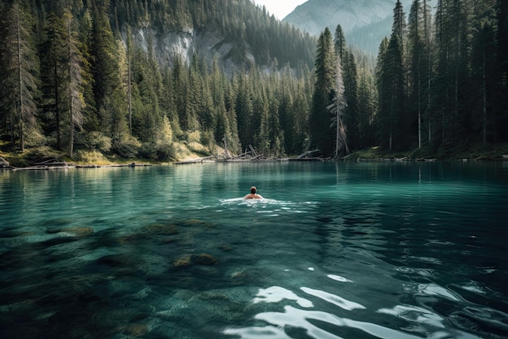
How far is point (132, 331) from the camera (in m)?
4.32
